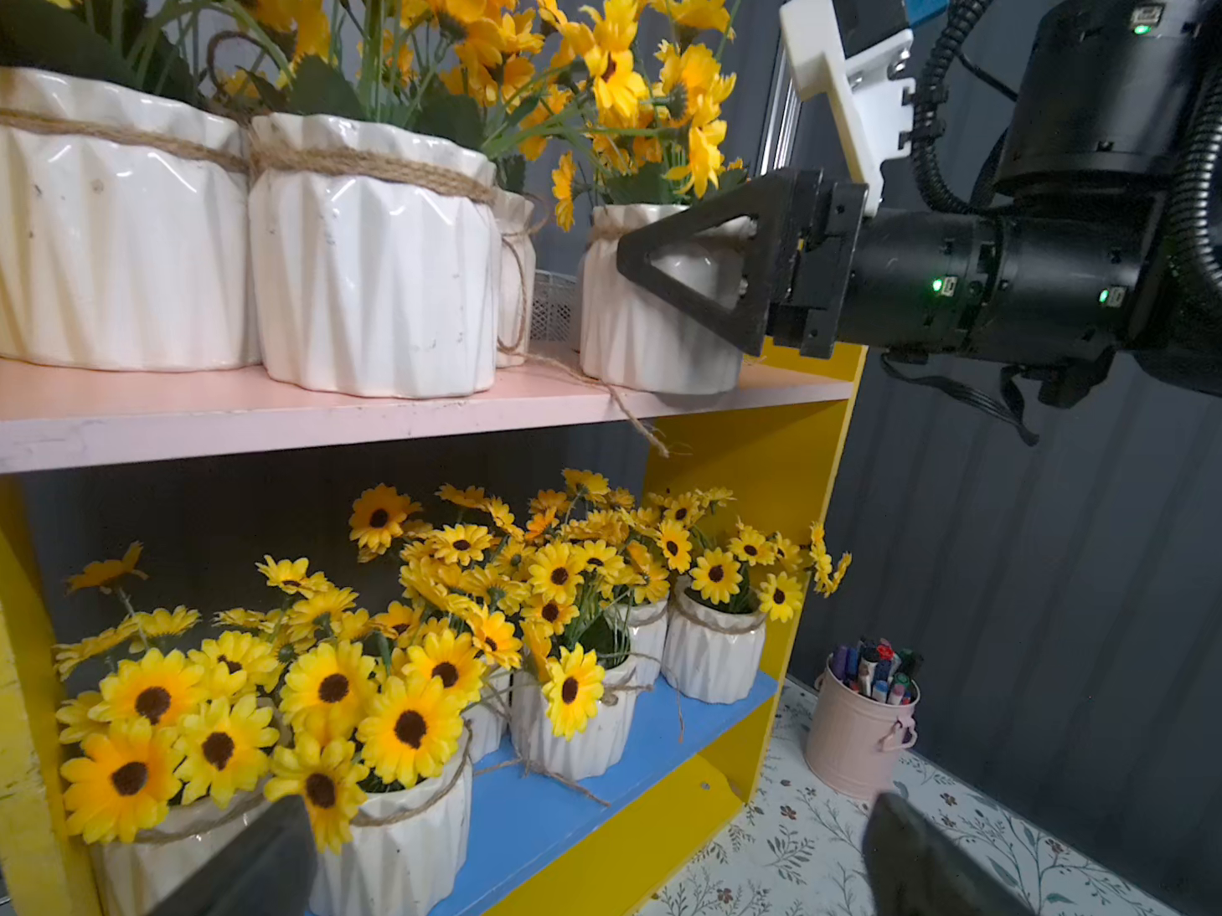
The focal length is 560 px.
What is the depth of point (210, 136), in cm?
19.9
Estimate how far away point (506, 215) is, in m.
0.263
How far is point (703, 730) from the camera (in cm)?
46.2
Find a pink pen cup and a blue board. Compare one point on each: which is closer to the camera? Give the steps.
Pink pen cup: at (863, 730), depth ≈ 58.9 cm
Blue board: at (533, 818), depth ≈ 36.6 cm
Depths: 36.6 < 58.9
Answer: blue board
